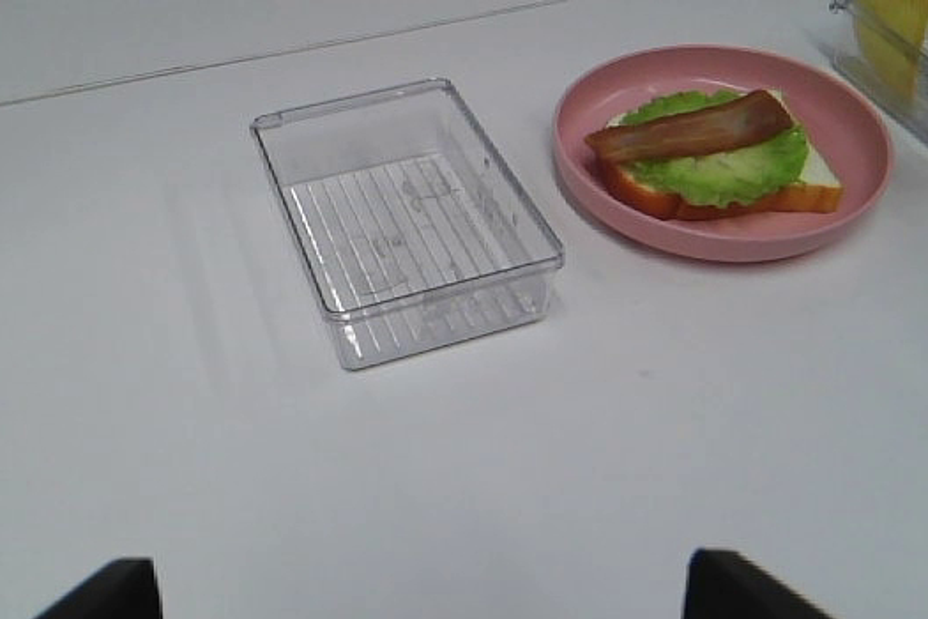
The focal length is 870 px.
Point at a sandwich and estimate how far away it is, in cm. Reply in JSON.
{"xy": [692, 154], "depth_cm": 54.4}
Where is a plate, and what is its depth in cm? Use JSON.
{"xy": [844, 124], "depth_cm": 57.7}
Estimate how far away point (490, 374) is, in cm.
47.0
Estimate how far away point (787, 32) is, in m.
0.694
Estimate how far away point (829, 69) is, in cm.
65.9
